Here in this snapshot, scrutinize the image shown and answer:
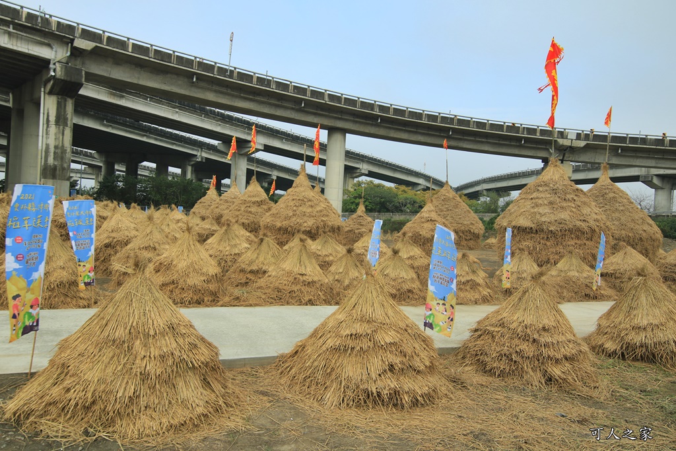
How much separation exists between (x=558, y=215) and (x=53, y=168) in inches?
995

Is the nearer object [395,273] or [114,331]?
[114,331]

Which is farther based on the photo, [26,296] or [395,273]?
[395,273]

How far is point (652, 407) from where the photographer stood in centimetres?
491

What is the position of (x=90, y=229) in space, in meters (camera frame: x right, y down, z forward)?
(-4.12, 0.07, 7.80)

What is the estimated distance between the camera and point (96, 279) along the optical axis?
10883 millimetres

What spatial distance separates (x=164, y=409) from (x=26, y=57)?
27.9m

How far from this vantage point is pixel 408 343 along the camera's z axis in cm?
476

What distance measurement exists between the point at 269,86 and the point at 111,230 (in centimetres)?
2274

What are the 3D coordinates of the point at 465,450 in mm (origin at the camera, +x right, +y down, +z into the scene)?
(1019, 1790, 3748)

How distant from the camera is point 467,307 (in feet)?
31.9

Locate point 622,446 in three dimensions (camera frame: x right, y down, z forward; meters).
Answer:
(2.37, 1.84, 3.92)

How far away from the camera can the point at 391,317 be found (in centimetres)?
486

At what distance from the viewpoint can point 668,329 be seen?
640cm

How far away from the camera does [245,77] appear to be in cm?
3203

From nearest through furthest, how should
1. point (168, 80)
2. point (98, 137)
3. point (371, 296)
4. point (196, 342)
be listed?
1. point (196, 342)
2. point (371, 296)
3. point (168, 80)
4. point (98, 137)

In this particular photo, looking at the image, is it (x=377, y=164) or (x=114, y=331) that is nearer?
(x=114, y=331)

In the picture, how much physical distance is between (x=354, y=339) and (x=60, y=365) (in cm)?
260

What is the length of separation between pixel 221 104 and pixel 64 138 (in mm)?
9821

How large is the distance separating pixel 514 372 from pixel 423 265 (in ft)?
21.0

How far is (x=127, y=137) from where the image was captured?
159ft

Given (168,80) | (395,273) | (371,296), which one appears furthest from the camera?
(168,80)

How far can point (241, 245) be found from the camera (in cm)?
1135
